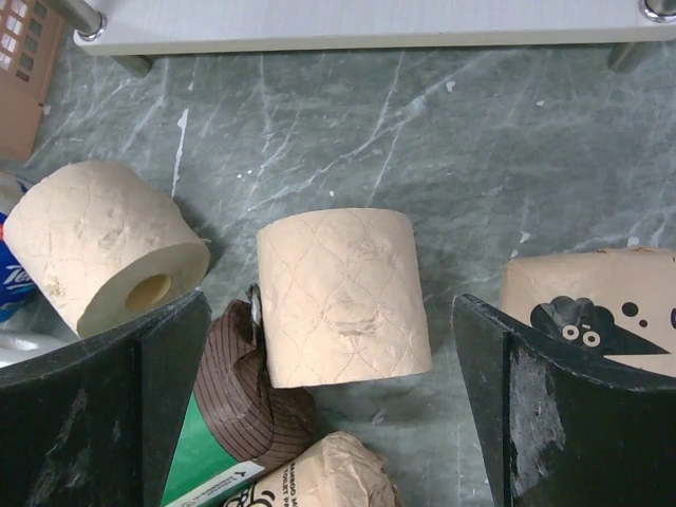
1. Turned upside down, would this picture show the kraft roll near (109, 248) on the gripper's right?
A: no B: yes
B
2. Would pulling the kraft roll to the left bring it closer to the centre of the photo?
A: yes B: no
B
